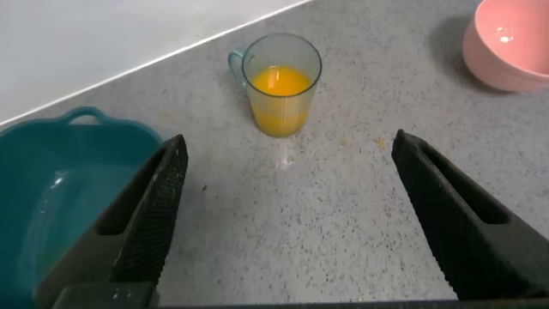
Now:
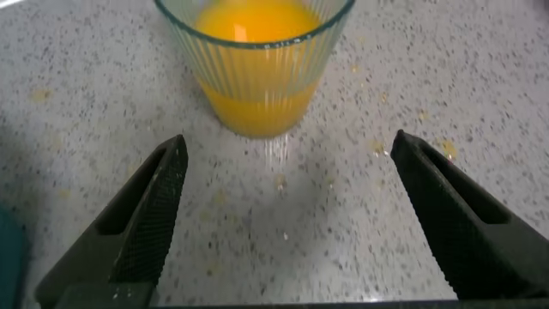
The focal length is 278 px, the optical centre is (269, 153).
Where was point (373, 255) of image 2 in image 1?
[338, 195]
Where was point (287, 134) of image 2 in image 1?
[294, 135]
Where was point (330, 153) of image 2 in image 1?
[317, 145]
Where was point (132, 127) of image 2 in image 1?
[213, 132]
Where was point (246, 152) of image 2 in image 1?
[272, 144]
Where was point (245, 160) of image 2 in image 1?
[272, 148]
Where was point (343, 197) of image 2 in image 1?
[323, 167]
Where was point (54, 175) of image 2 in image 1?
hidden
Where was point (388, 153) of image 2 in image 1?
[347, 145]
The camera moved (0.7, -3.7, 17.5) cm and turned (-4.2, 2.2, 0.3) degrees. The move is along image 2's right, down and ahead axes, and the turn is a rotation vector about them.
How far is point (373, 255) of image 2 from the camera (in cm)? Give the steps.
In image 1: (338, 195)
Lens distortion: small
Without the rotation = (338, 195) rotated by (4.2, -2.2, -0.3) degrees = (326, 174)
Disparity in y = 174 − 255 = -81 px
Pixels from centre = 174 − 153 = 21 px
Depth = (focal length × move down − pixels from centre × move ahead) / disparity = (278 × (-3.7) − 21 × 17.5) / (-81) = (-1028.6 − 367.5) / (-81) = -1396.1 / (-81) = 17.2 cm
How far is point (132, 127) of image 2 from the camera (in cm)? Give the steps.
In image 1: (213, 132)
Lens distortion: small
Without the rotation = (213, 132) rotated by (4.2, -2.2, -0.3) degrees = (201, 111)
Disparity in x = 201 − 132 = 69 px
Pixels from centre = 201 − 269 = -68 px
Depth = (focal length × move right − pixels from centre × move ahead) / disparity = (278 × 0.7 − (-68) × 17.5) / 69 = (194.6 − (-1190)) / 69 = 1384.6 / 69 = 20.1 cm
